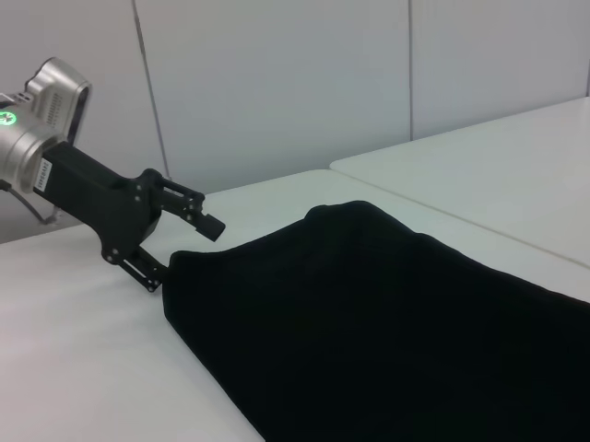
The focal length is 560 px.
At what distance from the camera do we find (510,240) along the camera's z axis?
50.8 centimetres

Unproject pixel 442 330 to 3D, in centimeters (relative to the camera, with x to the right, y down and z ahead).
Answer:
(9.7, 7.4, 38.3)

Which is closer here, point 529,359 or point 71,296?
point 529,359

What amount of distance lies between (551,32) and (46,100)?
820 millimetres

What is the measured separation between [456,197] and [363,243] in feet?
0.538

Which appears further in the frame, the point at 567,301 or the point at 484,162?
the point at 484,162

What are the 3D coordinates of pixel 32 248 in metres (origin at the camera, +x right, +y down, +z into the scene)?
(-0.293, 0.028, 0.616)

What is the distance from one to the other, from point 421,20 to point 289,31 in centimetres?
21.3

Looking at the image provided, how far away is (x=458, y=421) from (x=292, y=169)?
0.571 metres

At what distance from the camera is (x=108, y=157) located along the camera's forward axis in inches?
28.43

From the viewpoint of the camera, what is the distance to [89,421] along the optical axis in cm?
33.6

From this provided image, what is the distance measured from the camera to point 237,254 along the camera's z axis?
1.715 feet

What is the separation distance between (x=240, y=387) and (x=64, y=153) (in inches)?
9.38

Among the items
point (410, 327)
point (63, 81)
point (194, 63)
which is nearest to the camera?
point (410, 327)

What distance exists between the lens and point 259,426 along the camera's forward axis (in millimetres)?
313

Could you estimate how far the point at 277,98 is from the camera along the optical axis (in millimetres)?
787

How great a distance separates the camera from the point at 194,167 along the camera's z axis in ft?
2.529

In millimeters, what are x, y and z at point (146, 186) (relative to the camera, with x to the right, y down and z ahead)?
(-120, -28, 435)

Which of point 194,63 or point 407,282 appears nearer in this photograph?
point 407,282

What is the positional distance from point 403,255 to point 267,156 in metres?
0.367

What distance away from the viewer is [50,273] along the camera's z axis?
1.793 ft

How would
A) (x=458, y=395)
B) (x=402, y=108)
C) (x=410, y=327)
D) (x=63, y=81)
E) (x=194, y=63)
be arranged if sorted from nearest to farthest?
(x=458, y=395), (x=410, y=327), (x=63, y=81), (x=194, y=63), (x=402, y=108)

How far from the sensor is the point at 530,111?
3.245ft
